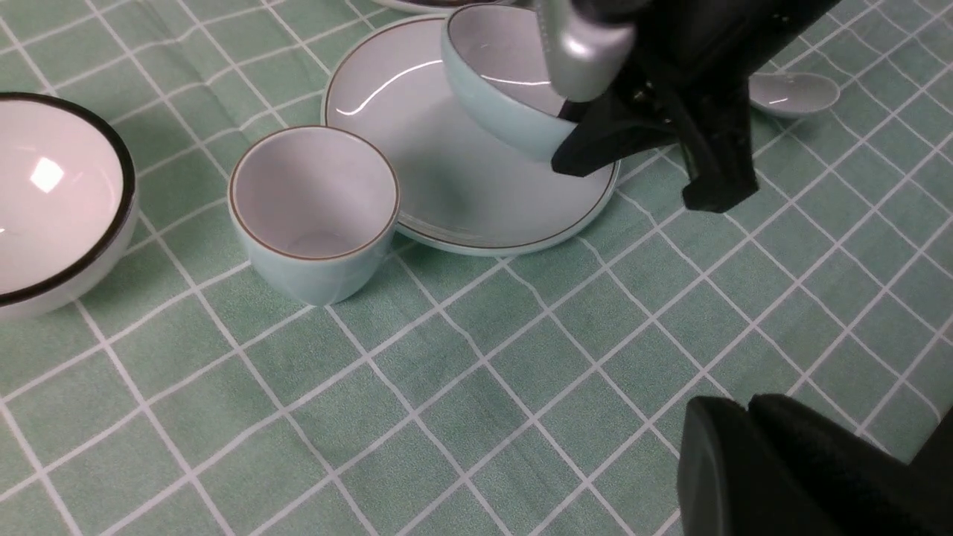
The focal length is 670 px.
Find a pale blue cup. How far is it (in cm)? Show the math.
Position in the image: (313, 184)
Edge pixels: (286, 295), (334, 129)
Size in pixels = √((334 - 286)² + (295 - 129)²) = 173 px
True size ≈ 8.0 cm
Distance from the camera = focal length · true size / size in pixels = 670 · 8.0 / 173 = 31.0 cm
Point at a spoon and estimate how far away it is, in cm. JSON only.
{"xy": [792, 95], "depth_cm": 47.2}
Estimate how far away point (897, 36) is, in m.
0.555
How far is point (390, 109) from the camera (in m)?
0.408
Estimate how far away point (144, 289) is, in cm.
33.5
